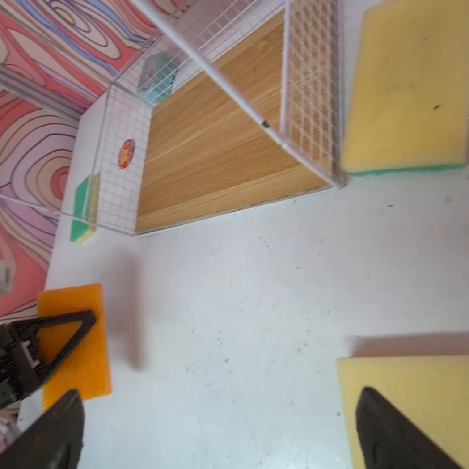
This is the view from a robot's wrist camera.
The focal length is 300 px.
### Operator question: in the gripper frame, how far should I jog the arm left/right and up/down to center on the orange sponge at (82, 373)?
Left by 14.2 centimetres, down by 18.9 centimetres

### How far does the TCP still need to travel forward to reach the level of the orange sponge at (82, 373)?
17.1 centimetres

